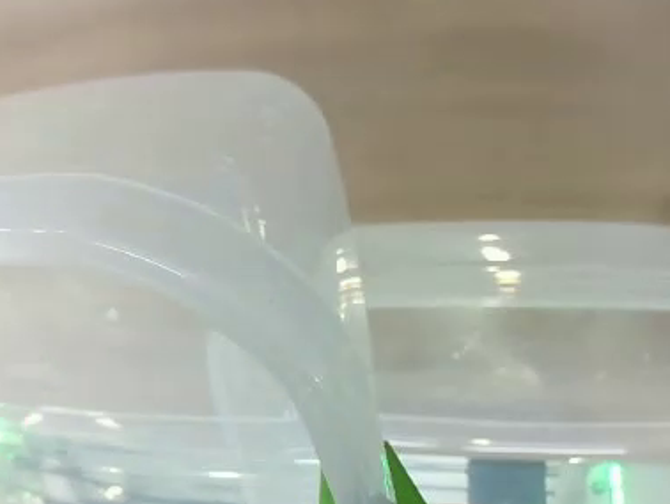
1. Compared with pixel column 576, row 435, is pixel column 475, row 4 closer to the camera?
yes
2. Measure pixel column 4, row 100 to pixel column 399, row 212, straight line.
about 9.2 inches
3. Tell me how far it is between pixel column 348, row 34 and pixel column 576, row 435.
about 11.1 inches
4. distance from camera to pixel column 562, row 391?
about 14.5 inches
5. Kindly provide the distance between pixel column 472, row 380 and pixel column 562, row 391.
about 2.2 inches
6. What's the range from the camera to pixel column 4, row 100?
about 13.0 inches
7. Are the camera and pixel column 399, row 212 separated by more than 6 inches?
yes
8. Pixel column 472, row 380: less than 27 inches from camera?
yes
